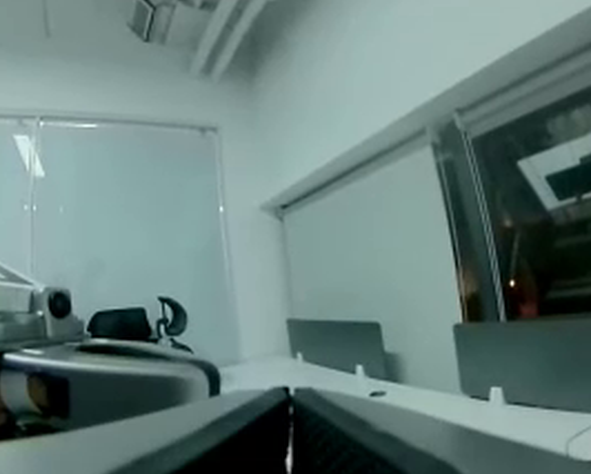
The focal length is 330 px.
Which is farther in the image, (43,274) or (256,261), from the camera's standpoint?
(256,261)

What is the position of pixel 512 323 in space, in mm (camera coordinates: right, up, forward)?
(599, -245, 823)

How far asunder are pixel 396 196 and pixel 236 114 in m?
1.415

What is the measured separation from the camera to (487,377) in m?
0.888

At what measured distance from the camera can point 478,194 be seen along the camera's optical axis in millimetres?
1147

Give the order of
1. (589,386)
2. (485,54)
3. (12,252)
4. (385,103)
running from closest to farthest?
(589,386) → (485,54) → (385,103) → (12,252)

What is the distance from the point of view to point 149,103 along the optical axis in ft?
6.583

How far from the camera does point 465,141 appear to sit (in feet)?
3.874

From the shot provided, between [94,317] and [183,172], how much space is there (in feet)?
3.370

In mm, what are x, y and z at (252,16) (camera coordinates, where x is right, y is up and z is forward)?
(-259, 1307, 1750)

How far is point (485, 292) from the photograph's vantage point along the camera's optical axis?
1.140 m

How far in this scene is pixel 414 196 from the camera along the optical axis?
136.2 cm

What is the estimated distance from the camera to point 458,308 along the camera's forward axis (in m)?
1.195

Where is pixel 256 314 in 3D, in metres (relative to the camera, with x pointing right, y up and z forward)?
(-0.249, -0.501, 2.113)

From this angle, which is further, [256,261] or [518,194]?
[256,261]

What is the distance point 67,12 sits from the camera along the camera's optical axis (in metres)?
1.779

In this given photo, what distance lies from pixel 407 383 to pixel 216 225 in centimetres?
144.5

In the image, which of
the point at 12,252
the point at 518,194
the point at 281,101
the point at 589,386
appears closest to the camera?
the point at 589,386

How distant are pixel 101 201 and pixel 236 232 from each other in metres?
0.857

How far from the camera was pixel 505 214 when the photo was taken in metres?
1.100

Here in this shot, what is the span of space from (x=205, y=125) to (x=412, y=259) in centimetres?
161.0

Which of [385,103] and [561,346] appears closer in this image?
[561,346]

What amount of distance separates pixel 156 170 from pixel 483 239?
183.5 centimetres
